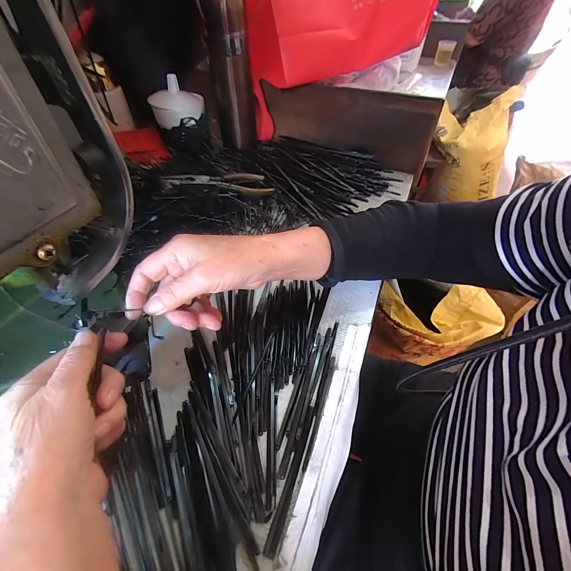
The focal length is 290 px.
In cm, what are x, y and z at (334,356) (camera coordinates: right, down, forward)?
(4.8, 6.9, 28.4)

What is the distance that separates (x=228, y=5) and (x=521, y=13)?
6.002 feet

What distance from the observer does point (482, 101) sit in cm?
155.6

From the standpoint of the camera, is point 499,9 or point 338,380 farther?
point 499,9

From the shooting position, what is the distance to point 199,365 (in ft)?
0.90

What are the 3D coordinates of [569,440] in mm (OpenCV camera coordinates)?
(146, 80, 149)

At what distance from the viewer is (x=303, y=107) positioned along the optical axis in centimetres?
53.1

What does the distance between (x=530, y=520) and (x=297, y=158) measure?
0.50m

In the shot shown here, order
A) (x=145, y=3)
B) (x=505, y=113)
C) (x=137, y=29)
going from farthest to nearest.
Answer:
(x=505, y=113), (x=137, y=29), (x=145, y=3)

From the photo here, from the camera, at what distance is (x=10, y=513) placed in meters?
0.13

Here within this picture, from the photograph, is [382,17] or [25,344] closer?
[25,344]

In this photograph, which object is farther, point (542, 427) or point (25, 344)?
point (25, 344)

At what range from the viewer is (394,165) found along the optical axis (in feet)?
1.78

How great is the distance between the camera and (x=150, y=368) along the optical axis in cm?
28.2

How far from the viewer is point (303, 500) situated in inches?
8.01

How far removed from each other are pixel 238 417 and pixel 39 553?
0.14 metres

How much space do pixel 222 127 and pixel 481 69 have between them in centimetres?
172.3

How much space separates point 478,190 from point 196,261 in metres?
1.58

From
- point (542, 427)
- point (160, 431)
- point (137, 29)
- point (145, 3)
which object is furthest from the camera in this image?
point (137, 29)

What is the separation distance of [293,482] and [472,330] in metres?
0.58

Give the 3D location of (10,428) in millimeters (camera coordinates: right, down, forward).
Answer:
(-144, 75, 152)

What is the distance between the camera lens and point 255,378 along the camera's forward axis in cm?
26.1

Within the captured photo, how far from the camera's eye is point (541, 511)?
149mm
